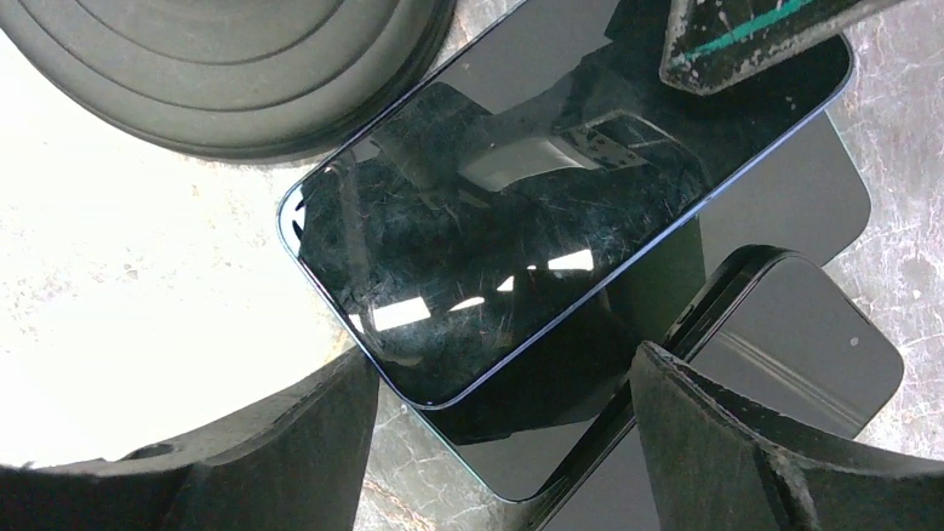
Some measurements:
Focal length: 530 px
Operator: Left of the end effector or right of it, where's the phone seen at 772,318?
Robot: right
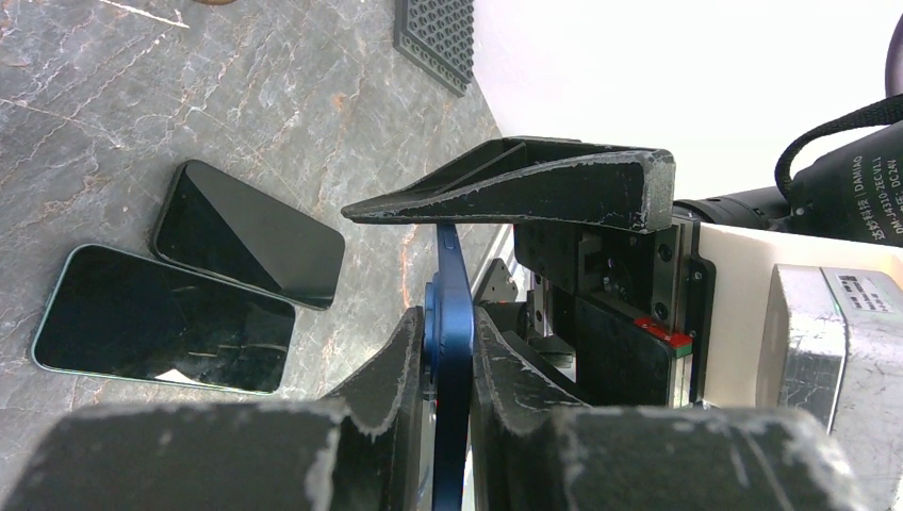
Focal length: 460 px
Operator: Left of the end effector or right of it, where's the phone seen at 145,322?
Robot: left
